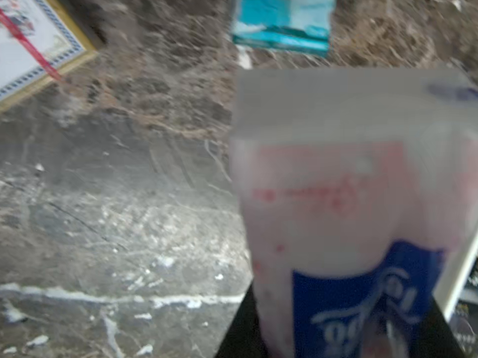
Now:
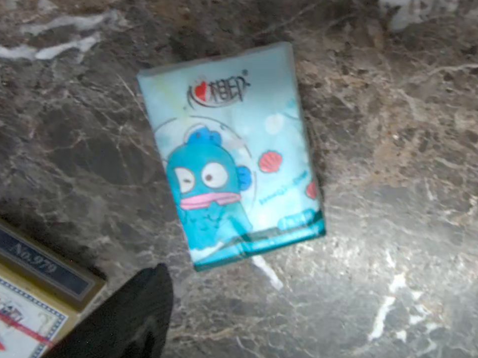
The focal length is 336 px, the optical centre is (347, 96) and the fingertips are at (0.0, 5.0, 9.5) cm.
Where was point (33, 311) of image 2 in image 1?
[49, 31]
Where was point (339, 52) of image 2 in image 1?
out of view
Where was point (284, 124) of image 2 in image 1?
out of view
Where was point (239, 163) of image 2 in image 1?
out of view
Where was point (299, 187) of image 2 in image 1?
[327, 10]
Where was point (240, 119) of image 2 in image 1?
out of view
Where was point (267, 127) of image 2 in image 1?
out of view
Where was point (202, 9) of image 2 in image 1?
out of view
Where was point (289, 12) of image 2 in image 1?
out of view
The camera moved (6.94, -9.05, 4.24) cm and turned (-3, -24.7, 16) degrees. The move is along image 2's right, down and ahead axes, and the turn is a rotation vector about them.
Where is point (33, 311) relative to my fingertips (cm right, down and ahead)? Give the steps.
Same point in image 1: (49, 31)
Lens distortion: small
Corrected for the turn = (49, 31) rotated by (3, 24.7, -16) degrees = (237, 78)
Disparity in y = 78 - 311 = -233 px
Pixels from centre = 78 - 96 = -18 px
Depth = (focal length × move down - pixels from centre × move ahead) / disparity = (336 × (-9.05) - (-18) × 4.24) / (-233) = (-3040.8 - (-76.32)) / (-233) = -2964.48 / (-233) = 12.7 cm
Right of the camera ≈ -11.9 cm
Down from the camera ≈ 7.7 cm
Offset = (right, down, depth) - fingertips = (-11.9, 7.7, 12.7) - (0.0, 5.0, 9.5) = (-11.9, 2.7, 3.2) cm
Between the fingers? no
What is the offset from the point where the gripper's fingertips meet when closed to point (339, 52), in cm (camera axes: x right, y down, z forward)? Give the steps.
Same point in image 1: out of view, so can't triangulate
Depth ≈ 14.3 cm
Right of the camera ≈ -0.3 cm
Down from the camera ≈ -1.7 cm
Offset = (right, down, depth) - fingertips = (-0.3, -1.7, 14.3) - (0.0, 5.0, 9.5) = (-0.3, -6.7, 4.8) cm
Between the fingers? no
